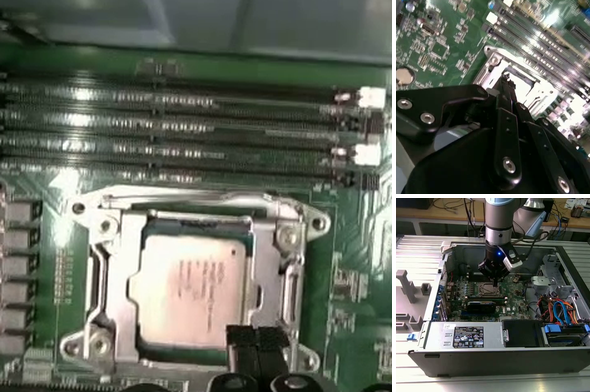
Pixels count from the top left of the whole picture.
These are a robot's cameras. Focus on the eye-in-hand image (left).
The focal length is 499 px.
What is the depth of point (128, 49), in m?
0.193
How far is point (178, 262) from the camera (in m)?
0.188
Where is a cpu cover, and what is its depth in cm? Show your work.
Position in the image: (113, 263)
Endpoints: (87, 277), (301, 288)
Span in pixels = √((301 − 87)² + (288 − 277)²) = 214 px
Actual span ≈ 8.2 cm
Depth = focal length × actual span ÷ span in pixels = 499 × 8.2 ÷ 214 = 19.1 cm
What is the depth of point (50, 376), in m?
0.196
